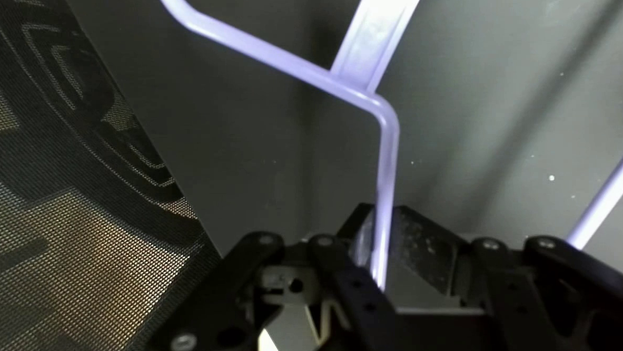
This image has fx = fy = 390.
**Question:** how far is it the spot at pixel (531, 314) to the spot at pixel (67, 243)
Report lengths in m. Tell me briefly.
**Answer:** Just about 0.375m.

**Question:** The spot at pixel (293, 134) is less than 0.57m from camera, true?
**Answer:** Yes

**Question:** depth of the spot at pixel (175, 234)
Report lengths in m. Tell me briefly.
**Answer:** Roughly 0.379m.

